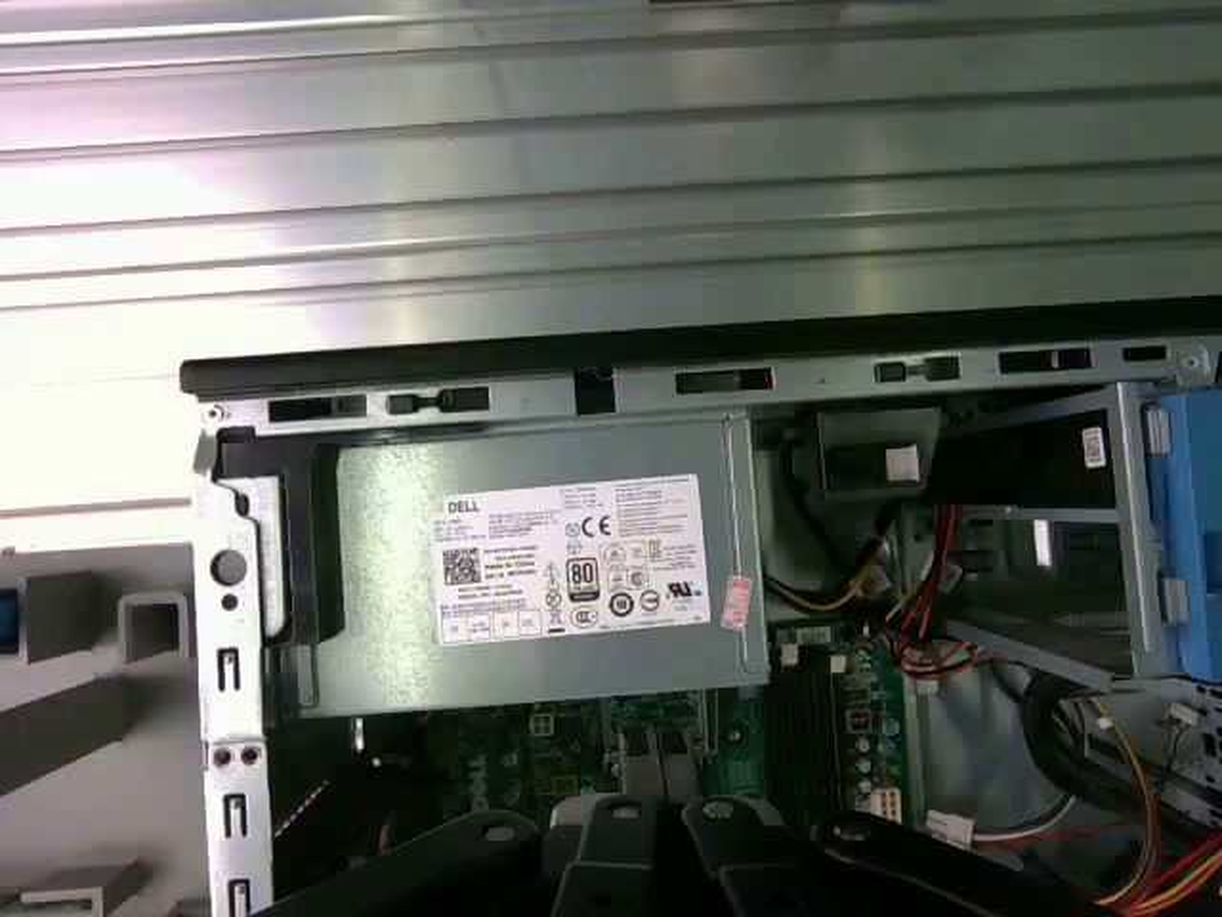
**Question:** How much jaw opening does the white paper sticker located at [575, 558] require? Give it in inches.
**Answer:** 1.7

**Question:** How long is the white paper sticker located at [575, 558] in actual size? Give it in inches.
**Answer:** 3.0

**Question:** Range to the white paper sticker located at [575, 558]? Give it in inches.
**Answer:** 8.5

